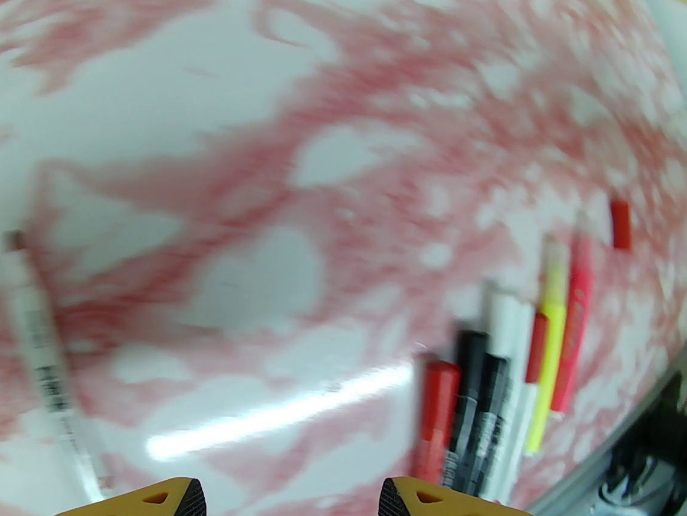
If a divider were set up midway between the white pen @ (x=27, y=303) and the red cap @ (x=540, y=322), which compartment would the white pen @ (x=27, y=303) end up in, from the camera's view: right or left? left
Suppose I rotate this shot 90° clockwise to make it portrait. Will the pink highlighter @ (x=581, y=269) sit higher or lower in the frame than the white pen @ (x=27, y=303)? lower
Suppose I mirror this picture across its vertical axis. Would the pink highlighter @ (x=581, y=269) then appear on the left or right? left
First claim: the yellow highlighter @ (x=557, y=266) is closer to the camera than the white pen @ (x=27, y=303). Second claim: the white pen @ (x=27, y=303) is closer to the camera than the yellow highlighter @ (x=557, y=266). Which should be accepted, the first claim or the second claim? the second claim
If the red cap @ (x=540, y=322) were dragged vertically to the bottom of the photo, would the bottom-left quarter contain it? no
If a depth cutoff kept only the closer of the pink highlighter @ (x=581, y=269) and the white pen @ (x=27, y=303), would the pink highlighter @ (x=581, y=269) be cut out? yes
